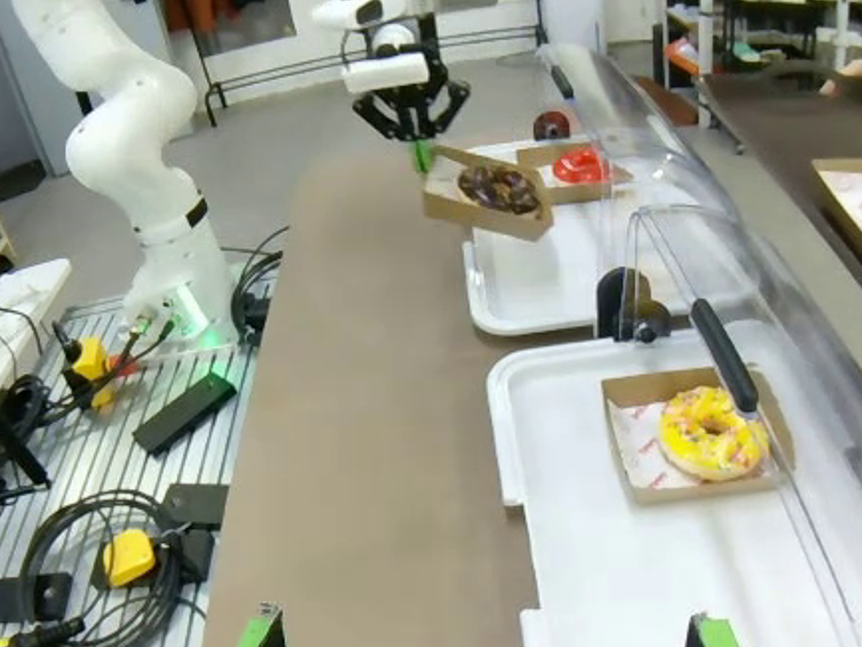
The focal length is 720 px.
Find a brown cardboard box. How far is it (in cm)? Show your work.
Position in the image: (444, 202)
Edges: (425, 178), (550, 209)
Size in pixels = √((550 - 425)² + (209 - 178)²) = 129 px
Physical size ≈ 13.8 cm
Distance = focal length · physical size / size in pixels = 720 · 13.8 / 129 = 77.0 cm
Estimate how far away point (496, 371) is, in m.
0.67
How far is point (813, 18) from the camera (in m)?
2.61
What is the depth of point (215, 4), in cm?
351.2
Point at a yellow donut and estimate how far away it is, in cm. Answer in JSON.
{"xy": [711, 440], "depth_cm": 56.7}
